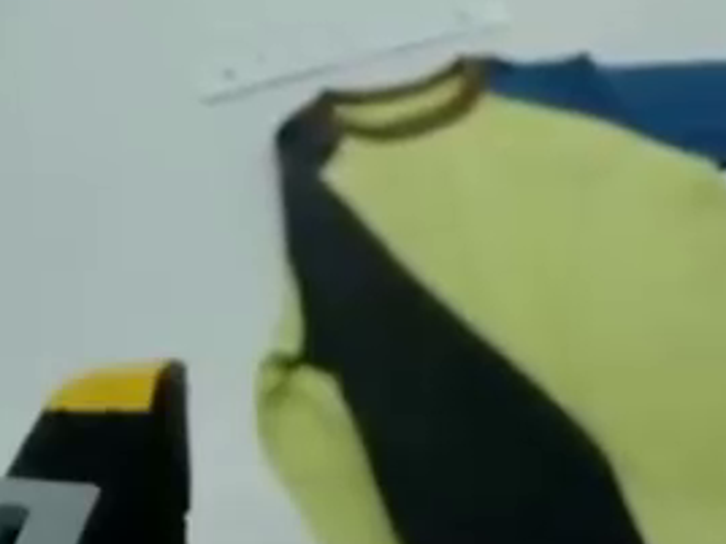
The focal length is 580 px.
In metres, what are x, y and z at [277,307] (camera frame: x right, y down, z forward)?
(-0.051, 0.022, 0.344)

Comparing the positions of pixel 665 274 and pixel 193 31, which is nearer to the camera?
pixel 665 274

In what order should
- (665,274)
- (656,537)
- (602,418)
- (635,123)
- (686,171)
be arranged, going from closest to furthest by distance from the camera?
(656,537), (602,418), (665,274), (686,171), (635,123)

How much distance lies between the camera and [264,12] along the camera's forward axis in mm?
541

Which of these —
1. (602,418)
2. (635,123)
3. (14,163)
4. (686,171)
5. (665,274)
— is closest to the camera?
(602,418)

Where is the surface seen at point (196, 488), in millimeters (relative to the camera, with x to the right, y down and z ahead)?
(-92, 118, 284)

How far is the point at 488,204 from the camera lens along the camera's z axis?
37.0 cm

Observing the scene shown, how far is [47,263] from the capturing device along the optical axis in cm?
37.7

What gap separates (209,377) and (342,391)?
0.261 ft

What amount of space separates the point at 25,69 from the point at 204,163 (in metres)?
0.304

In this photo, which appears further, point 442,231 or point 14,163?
point 14,163

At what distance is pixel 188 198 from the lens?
15.80 inches

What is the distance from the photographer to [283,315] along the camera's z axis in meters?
0.333

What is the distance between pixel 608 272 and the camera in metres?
0.328

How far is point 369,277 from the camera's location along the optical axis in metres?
0.335

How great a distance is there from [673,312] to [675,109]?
0.200 metres

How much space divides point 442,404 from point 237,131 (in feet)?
0.886

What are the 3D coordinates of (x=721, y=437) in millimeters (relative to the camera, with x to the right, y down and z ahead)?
(181, 101, 258)

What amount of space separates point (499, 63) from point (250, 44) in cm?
23.6

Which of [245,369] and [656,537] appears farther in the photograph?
[245,369]

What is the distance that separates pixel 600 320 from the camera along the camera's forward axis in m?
0.311

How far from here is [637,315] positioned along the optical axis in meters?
0.309

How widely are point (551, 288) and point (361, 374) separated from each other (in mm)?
122
